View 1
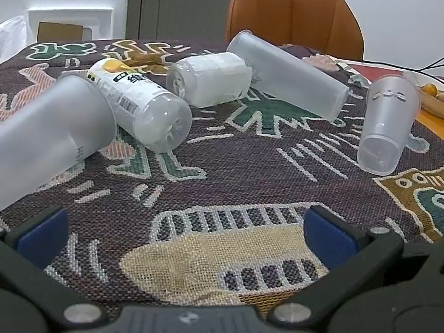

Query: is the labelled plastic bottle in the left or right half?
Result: left
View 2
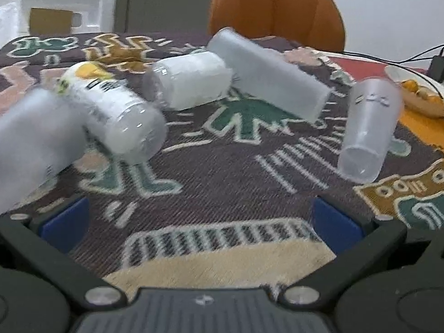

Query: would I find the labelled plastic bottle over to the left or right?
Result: left
